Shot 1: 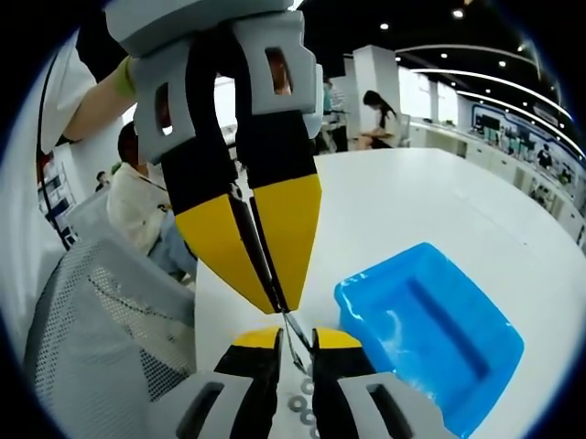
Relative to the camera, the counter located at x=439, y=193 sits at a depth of 36.6 cm.
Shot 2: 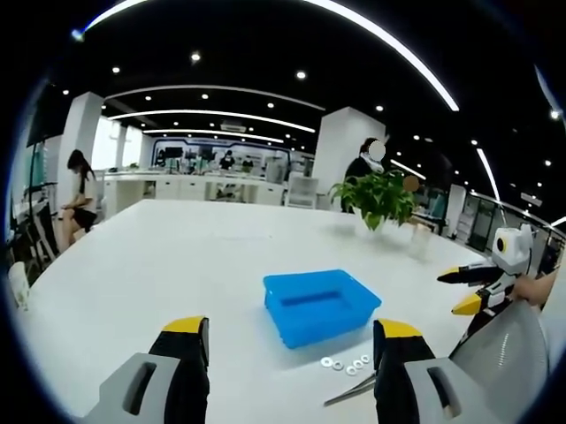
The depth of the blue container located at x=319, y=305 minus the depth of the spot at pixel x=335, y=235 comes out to -47.1 cm.
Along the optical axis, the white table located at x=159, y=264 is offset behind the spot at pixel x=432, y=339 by 10.1 cm.
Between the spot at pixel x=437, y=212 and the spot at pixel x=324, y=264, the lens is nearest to the spot at pixel x=324, y=264.
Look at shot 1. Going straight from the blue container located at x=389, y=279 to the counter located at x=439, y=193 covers 35.3 cm.
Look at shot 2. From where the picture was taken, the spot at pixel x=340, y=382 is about 16.9 cm away.
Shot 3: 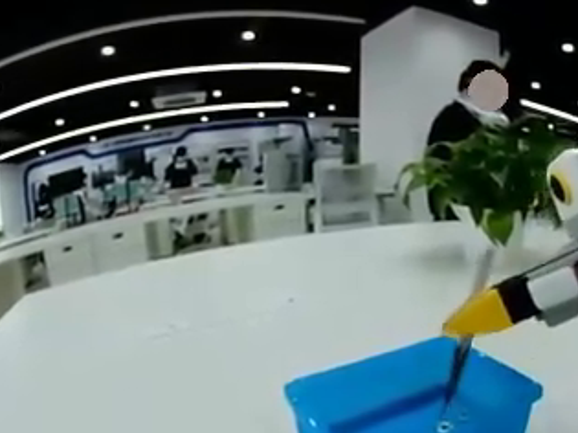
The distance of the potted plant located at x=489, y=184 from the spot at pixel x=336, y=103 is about 473.3 cm.
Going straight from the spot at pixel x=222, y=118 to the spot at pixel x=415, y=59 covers 282.1 cm.
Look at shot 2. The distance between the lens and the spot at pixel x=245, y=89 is 285.2 cm.
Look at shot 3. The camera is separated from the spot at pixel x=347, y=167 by 302.2 cm.
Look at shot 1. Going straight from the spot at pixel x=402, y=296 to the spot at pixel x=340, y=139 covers 251.3 cm.
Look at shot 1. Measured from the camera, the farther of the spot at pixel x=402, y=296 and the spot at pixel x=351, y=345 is the spot at pixel x=402, y=296.
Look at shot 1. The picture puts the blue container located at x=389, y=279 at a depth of 17.1 cm.
